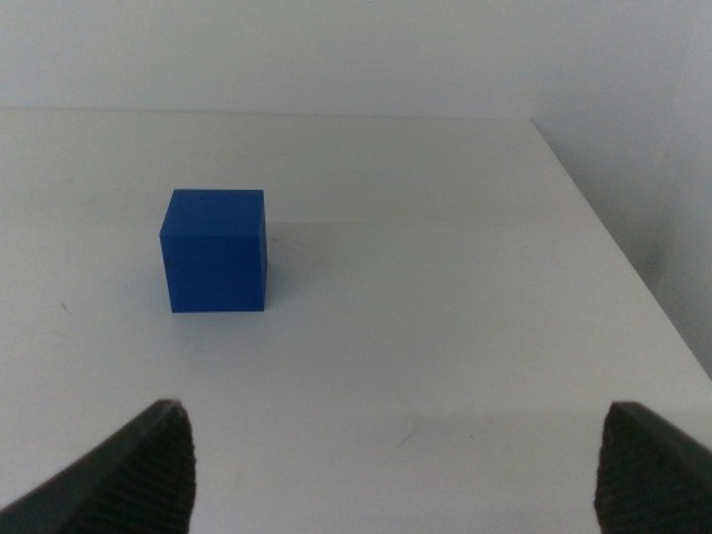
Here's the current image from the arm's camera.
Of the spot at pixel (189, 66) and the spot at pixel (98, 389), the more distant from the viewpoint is the spot at pixel (189, 66).
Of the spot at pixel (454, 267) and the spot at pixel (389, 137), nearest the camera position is the spot at pixel (454, 267).
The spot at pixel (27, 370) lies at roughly 13.4 inches from the camera.
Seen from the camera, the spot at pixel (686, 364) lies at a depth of 14.3 inches.
